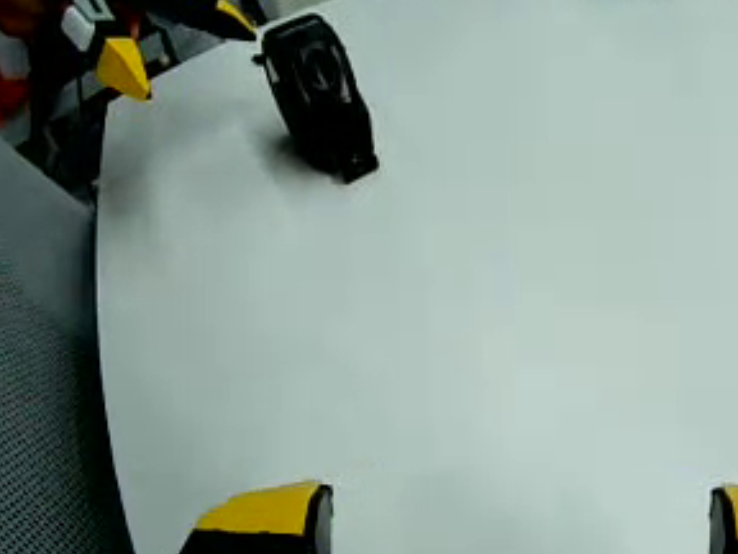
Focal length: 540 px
Q: Compute the depth of the tape measure at column 316, row 96 in camera coordinates. [m]
A: 0.313 meters.
Q: Distance of the spot at column 565, row 109 from the lens? [m]
A: 0.314 meters.
Q: Does the spot at column 149, row 119 sit beyond the 0.36 meters mark from the camera? Reply YES or NO.
A: YES.
Q: From this vantage point, how far off is the spot at column 190, row 406? [m]
A: 0.236 meters.
Q: How far does the spot at column 375, row 206 lie from the point of view of this shot? [m]
A: 0.297 meters.
Q: What depth would a depth sensor at the camera report for the spot at column 326, row 347? [m]
A: 0.238 meters.
